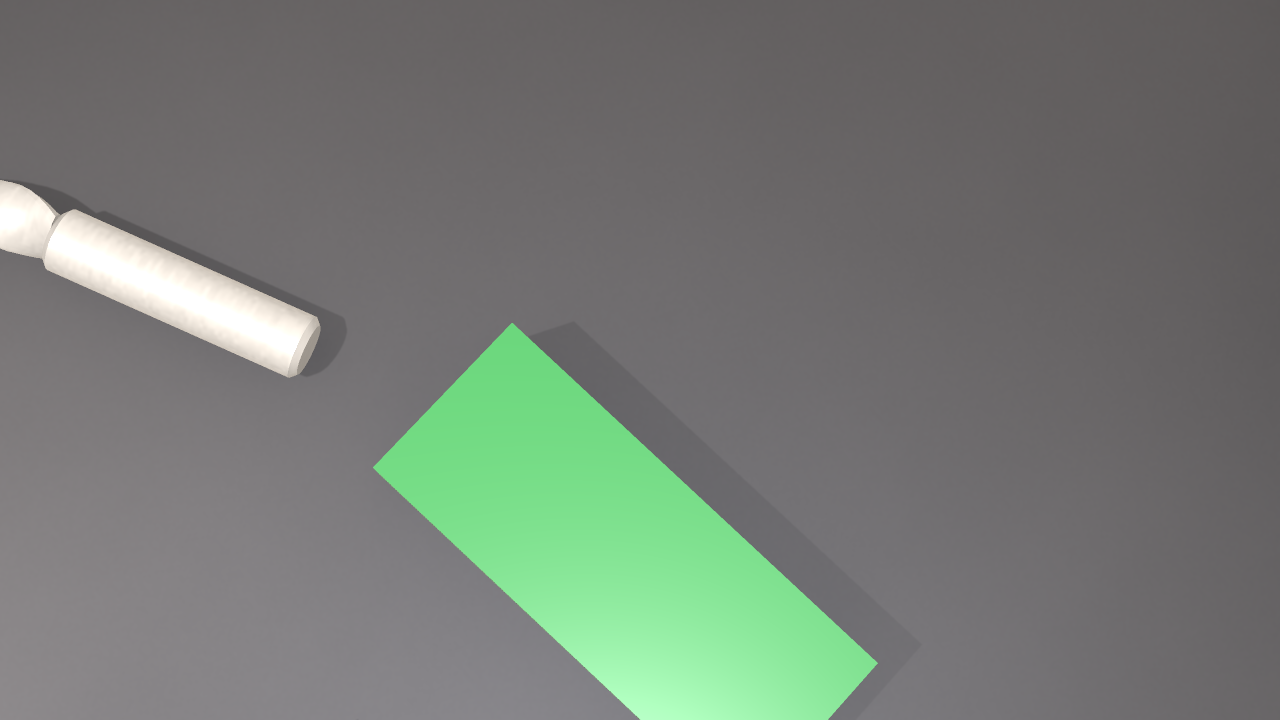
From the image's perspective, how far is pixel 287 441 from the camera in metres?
0.25

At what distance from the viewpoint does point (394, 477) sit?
23.2 cm

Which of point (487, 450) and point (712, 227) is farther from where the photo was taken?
point (712, 227)

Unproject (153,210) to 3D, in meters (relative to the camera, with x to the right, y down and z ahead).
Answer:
(-0.068, -0.021, 0.251)

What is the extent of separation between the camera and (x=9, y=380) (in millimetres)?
247

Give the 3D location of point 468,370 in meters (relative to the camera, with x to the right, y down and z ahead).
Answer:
(-0.022, 0.001, 0.235)

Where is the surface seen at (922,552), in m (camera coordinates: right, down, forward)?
(0.039, 0.027, 0.251)

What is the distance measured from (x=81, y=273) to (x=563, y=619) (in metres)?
0.08

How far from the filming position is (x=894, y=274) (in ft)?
0.84

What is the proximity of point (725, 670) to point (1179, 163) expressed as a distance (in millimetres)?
100

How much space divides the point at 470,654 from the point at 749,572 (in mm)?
41

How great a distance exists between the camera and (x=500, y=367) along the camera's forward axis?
0.23 metres

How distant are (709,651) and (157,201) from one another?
0.10m

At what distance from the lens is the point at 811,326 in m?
0.26

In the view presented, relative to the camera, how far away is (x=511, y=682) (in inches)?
9.65

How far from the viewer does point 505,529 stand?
0.23m

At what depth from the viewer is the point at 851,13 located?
26.2 centimetres

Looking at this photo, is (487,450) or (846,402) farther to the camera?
(846,402)
